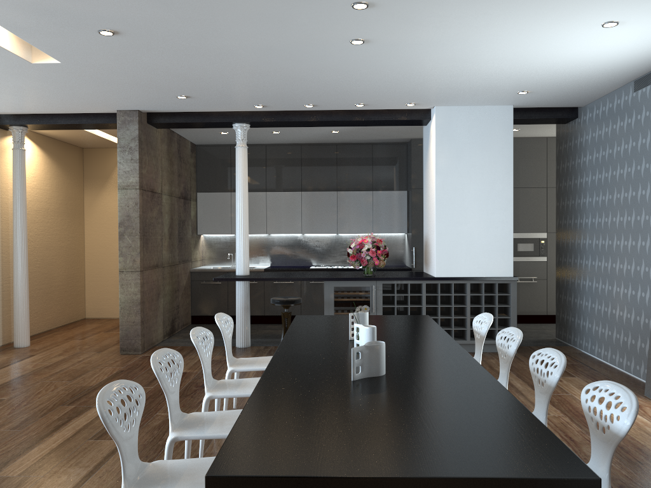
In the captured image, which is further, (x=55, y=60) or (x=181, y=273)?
(x=181, y=273)

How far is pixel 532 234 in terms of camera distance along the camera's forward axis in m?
9.01

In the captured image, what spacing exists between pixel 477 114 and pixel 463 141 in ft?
1.19

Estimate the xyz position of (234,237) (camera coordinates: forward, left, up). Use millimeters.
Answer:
(9948, 1610, 118)

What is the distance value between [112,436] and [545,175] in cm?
825

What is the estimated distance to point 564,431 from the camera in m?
4.17

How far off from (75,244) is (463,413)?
8730 mm

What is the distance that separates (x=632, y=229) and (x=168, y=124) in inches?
218

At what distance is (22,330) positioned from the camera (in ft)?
24.3

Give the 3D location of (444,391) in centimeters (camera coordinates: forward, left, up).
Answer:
(263, -55, -69)

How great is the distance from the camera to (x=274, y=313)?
9.16 metres

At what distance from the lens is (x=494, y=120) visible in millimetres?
6768

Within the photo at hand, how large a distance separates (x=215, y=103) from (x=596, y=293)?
16.2 ft

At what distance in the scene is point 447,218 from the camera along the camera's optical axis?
22.3 feet

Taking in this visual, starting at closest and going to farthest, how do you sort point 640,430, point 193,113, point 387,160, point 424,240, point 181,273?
point 640,430
point 193,113
point 424,240
point 181,273
point 387,160

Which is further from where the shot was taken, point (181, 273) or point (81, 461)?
point (181, 273)

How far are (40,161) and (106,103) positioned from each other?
261 cm

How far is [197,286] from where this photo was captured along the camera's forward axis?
919 centimetres

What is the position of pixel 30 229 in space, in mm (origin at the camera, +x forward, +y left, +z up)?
(8203, 4287, 217)

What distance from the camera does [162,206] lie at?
25.5 feet

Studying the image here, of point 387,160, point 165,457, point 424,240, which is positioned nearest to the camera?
point 165,457

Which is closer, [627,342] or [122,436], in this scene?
[122,436]

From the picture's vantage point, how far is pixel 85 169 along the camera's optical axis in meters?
9.88
